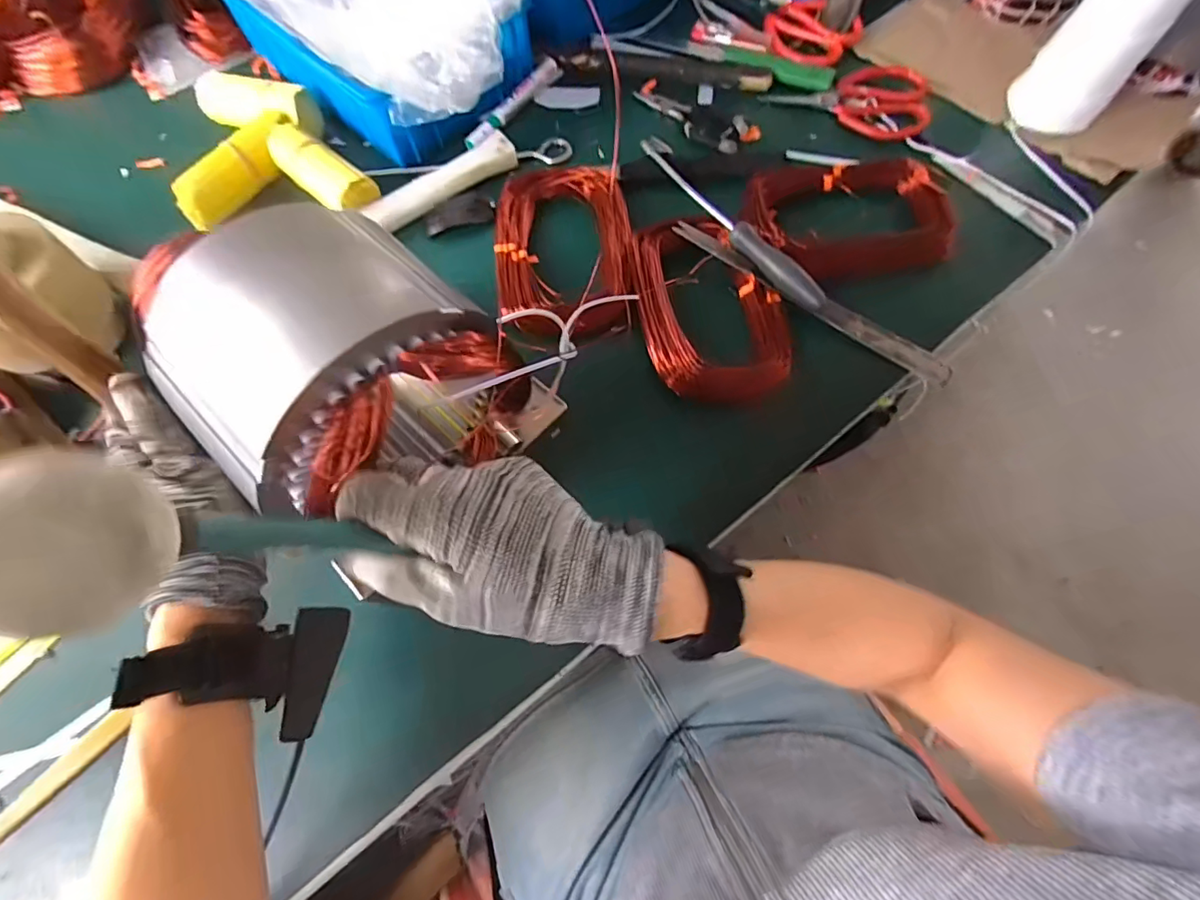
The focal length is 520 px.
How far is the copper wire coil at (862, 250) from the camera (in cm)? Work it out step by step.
Edges: (741, 218), (950, 203)
Real span ≈ 18.8 cm
Apparent span = sqrt((950 - 741)^2 + (218 - 203)^2) = 210 px
Distance = focal length * real span / apparent span = 520 * 18.8 / 210 = 46.6 cm
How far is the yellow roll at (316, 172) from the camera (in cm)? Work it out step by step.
Edges: (270, 133), (365, 206)
Real span ≈ 11.4 cm
Apparent span = sqrt((365 - 270)^2 + (206 - 133)^2) = 120 px
Distance = focal length * real span / apparent span = 520 * 11.4 / 120 = 49.4 cm
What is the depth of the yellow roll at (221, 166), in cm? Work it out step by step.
Edges: (177, 207), (286, 120)
Real span ≈ 13.3 cm
Apparent span = sqrt((286 - 177)^2 + (207 - 120)^2) = 139 px
Distance = focal length * real span / apparent span = 520 * 13.3 / 139 = 49.8 cm
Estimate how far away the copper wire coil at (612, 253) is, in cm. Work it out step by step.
Edges: (576, 166), (576, 338)
Real span ≈ 15.3 cm
Apparent span = 338 - 166 = 172 px
Distance = focal length * real span / apparent span = 520 * 15.3 / 172 = 46.3 cm
